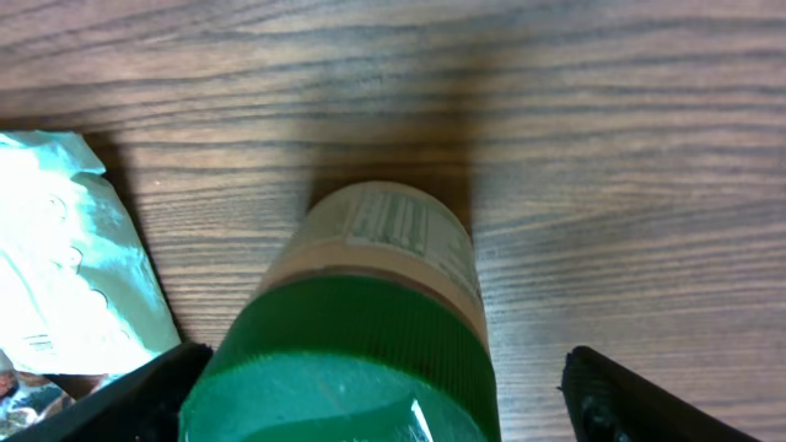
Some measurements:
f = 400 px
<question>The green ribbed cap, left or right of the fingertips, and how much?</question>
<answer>Left 6 mm</answer>
